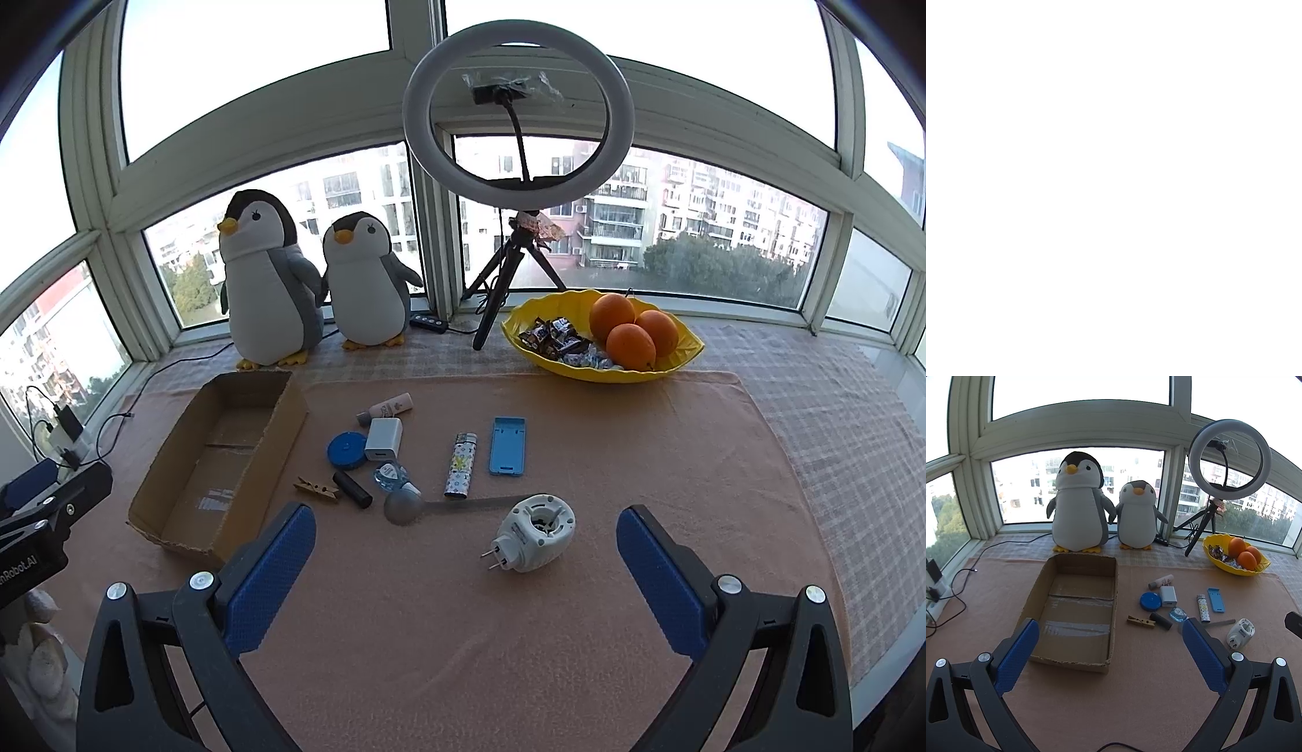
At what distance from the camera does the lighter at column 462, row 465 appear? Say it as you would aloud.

Three hundred seventy-five millimetres.

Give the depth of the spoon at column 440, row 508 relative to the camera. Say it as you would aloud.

Three hundred forty-eight millimetres.

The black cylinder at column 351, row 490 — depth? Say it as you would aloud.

Three hundred fifty-three millimetres.

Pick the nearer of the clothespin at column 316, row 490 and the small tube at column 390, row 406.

The clothespin.

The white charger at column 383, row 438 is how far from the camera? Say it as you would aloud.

Three hundred ninety-four millimetres.

